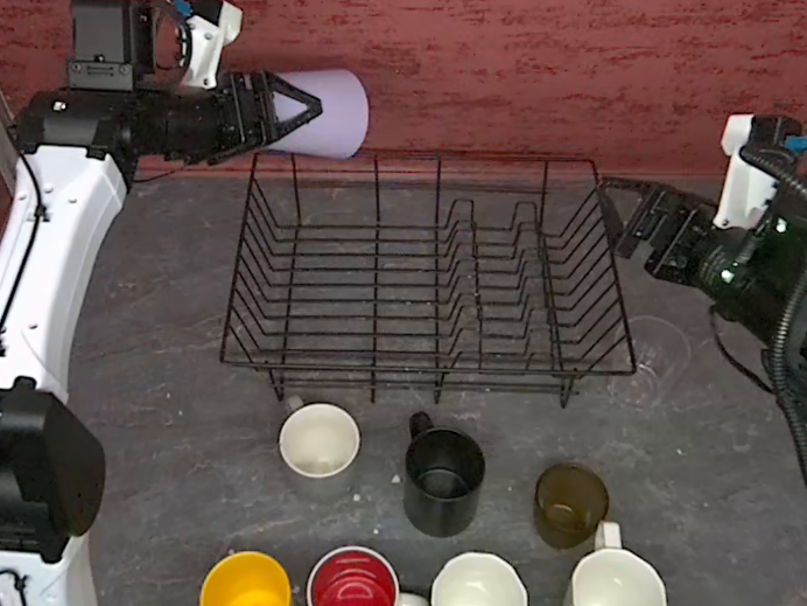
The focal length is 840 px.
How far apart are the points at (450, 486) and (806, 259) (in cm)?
50.6
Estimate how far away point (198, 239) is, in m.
1.163
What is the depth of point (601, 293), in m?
1.004
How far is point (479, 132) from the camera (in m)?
1.209
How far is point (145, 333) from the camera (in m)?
1.068
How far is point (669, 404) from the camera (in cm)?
100.0
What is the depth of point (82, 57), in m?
0.648
